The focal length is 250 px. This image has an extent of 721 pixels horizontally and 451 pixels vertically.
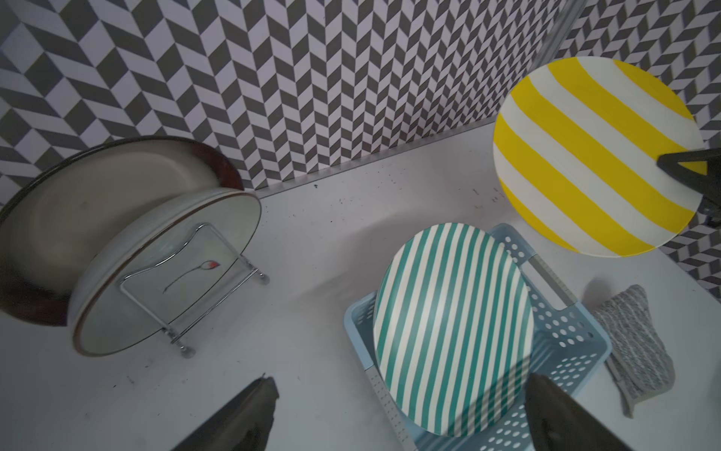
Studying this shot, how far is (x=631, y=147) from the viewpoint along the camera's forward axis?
0.30 m

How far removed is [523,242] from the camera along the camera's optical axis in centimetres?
38.1

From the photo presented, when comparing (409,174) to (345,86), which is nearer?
(345,86)

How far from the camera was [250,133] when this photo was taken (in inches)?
15.32

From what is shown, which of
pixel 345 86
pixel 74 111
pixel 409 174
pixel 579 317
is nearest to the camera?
pixel 74 111

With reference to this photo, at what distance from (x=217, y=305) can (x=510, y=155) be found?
1.424 feet

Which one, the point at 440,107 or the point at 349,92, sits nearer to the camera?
the point at 349,92

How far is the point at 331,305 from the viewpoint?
0.38 meters

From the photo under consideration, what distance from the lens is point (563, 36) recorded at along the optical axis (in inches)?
24.34

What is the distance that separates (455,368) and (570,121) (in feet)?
1.08

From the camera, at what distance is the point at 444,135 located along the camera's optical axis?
2.147 ft

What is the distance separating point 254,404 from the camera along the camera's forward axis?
0.08 metres

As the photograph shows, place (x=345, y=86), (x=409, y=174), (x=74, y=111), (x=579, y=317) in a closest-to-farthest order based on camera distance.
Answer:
1. (x=74, y=111)
2. (x=579, y=317)
3. (x=345, y=86)
4. (x=409, y=174)

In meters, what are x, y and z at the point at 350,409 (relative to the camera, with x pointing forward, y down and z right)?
(0.316, 0.201, -0.032)

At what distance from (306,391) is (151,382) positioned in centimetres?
18.2

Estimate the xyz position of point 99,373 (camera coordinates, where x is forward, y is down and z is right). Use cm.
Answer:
(29.5, 14.8, -32.4)

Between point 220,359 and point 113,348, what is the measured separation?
111mm

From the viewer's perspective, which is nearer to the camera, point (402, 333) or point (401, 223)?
point (402, 333)

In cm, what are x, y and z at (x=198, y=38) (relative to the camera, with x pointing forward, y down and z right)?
(28.1, -20.6, -19.8)

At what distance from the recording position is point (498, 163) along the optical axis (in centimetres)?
32.4

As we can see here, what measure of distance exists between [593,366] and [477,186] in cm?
37.0

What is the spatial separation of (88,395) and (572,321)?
60.4 cm

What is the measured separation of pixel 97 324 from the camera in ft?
0.67
